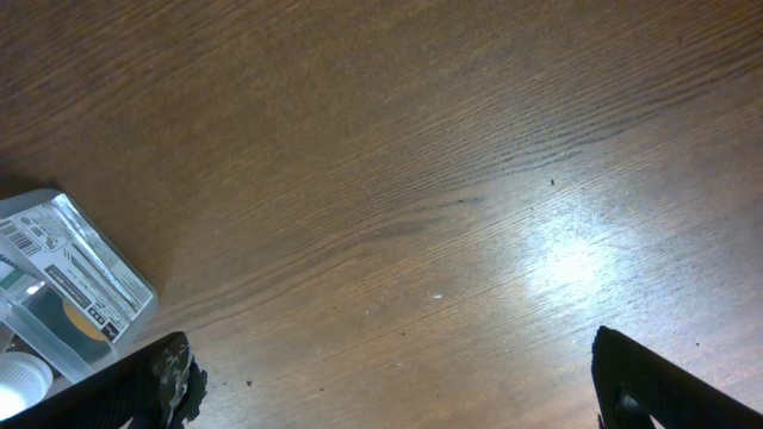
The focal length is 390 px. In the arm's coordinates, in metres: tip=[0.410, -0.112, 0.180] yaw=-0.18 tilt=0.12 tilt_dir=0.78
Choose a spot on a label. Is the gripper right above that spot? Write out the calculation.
Label: at (49, 231)
Where the gripper would land: (361, 175)
Error right in the image ~ -0.188 m
Error up in the image ~ -0.022 m
Image right, in the arm's axes = (cos(yaw), sin(yaw)) = (cos(-0.18), sin(-0.18)) = (0.984, -0.179)
Image up, in the arm's axes = (-sin(yaw), cos(yaw)) = (0.179, 0.984)
Move = error right * image right + error up * image up = -0.188 * (0.984, -0.179) + (-0.022) * (0.179, 0.984) = (-0.189, 0.012) m
New position = tip + move = (0.410, -0.112) + (-0.189, 0.012) = (0.221, -0.100) m
Distance to move = sqrt((-0.189)**2 + 0.012**2) = 0.189 m
Lined up (within 0.02 m)? 0.189 >= 0.02, so no
